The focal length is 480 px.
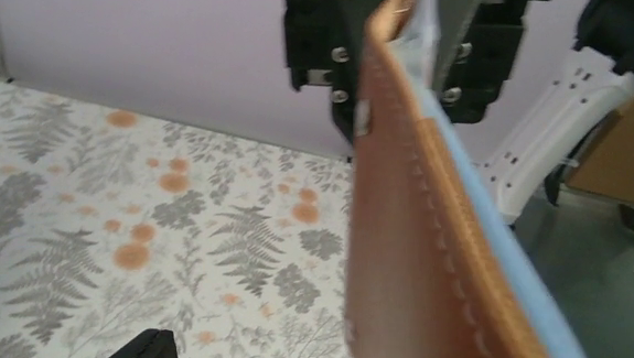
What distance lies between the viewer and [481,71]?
0.699ft

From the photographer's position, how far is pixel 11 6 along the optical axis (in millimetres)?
756

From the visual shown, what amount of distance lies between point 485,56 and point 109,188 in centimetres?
56.2

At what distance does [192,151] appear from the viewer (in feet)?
2.44

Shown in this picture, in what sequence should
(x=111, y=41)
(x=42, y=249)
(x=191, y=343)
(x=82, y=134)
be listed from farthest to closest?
1. (x=111, y=41)
2. (x=82, y=134)
3. (x=42, y=249)
4. (x=191, y=343)

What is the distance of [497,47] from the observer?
20.7cm

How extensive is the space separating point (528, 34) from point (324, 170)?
1.257 ft

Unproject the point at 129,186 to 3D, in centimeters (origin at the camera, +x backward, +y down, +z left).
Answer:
(-65.1, 1.1, 26.1)

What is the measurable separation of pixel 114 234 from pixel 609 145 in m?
0.82

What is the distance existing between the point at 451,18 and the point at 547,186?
0.80 m

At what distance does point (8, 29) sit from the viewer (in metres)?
0.78

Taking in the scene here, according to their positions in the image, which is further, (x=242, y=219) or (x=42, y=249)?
(x=242, y=219)

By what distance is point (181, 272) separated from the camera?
0.57 meters

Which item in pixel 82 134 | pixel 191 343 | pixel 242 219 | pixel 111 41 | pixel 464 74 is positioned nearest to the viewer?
pixel 464 74

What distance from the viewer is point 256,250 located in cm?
62.3

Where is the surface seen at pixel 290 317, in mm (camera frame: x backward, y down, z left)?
(-557, 163, 32)

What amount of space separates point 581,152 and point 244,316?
2.203 feet

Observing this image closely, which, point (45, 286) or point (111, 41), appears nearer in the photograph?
point (45, 286)

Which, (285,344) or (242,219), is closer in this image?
(285,344)

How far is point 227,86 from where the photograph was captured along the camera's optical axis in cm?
83.4

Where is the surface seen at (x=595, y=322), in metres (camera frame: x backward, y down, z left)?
(-0.668, 0.197, -0.383)

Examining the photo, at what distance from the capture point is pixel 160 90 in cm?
84.3

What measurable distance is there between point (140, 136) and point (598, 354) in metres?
0.71
